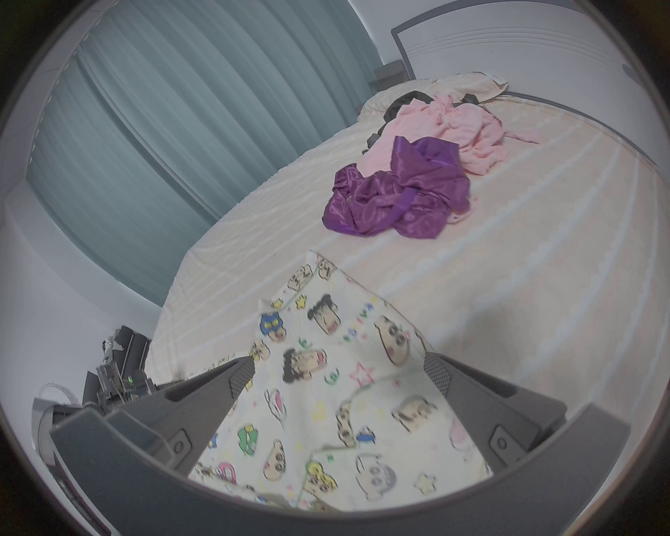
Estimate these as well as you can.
* **which farther pixel (x=286, y=245) vs pixel (x=418, y=328):** pixel (x=286, y=245)
* **pixel (x=267, y=340) compared to pixel (x=190, y=274), nearer:** pixel (x=267, y=340)
* **which farther pixel (x=285, y=425) vs pixel (x=264, y=276):** pixel (x=264, y=276)
* **measured depth of pixel (x=282, y=209) (centimeters):** 54.9
* **spatial distance pixel (x=264, y=276) to pixel (x=282, y=209) (centimeters):** 26.7
* **distance from pixel (x=285, y=425) to pixel (x=286, y=245) (centimeters):** 33.9
* **distance between pixel (x=267, y=340) and pixel (x=418, y=328) (centimeters):** 20.3
